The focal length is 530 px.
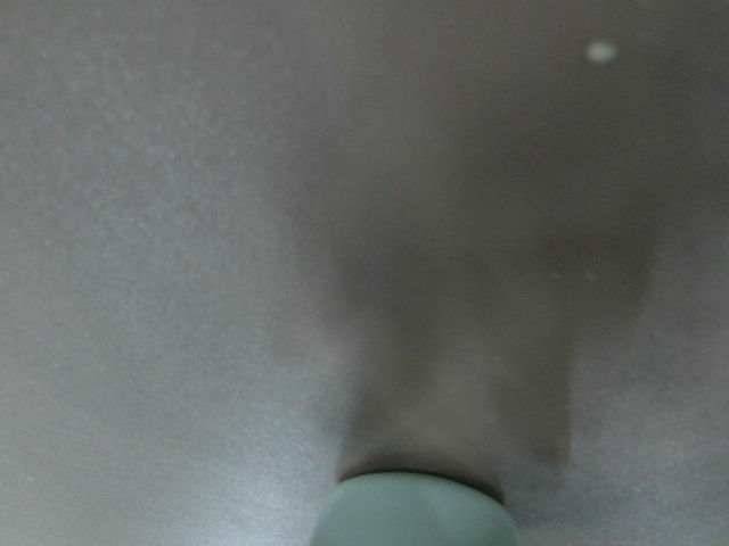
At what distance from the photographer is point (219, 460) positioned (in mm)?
167

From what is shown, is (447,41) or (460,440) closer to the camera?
(447,41)

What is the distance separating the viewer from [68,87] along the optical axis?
0.241ft

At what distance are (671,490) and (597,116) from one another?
0.11 m

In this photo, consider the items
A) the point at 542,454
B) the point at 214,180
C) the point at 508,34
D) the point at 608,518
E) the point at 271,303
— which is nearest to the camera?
the point at 508,34

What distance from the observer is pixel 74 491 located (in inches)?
8.75

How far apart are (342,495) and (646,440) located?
8.1 cm

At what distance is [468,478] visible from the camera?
5.72 inches

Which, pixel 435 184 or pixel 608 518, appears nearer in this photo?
pixel 435 184

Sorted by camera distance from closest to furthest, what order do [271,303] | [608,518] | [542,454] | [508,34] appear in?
[508,34] < [271,303] < [542,454] < [608,518]

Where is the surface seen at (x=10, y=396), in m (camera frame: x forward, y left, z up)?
(0.158, 0.106, -0.036)

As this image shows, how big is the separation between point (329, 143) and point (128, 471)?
0.17m

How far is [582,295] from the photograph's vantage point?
0.283 ft

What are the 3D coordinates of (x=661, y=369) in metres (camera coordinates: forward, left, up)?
(0.097, -0.054, -0.017)

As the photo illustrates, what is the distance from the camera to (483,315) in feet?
0.31

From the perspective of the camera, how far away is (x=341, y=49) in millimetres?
63

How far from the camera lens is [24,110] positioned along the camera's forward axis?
78 millimetres

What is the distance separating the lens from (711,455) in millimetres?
117

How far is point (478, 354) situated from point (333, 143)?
0.05m

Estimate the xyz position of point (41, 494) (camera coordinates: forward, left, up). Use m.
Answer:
(0.234, 0.144, -0.097)

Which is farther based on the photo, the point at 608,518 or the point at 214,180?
the point at 608,518

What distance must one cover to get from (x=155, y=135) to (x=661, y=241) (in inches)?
2.94

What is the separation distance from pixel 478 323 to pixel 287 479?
102mm
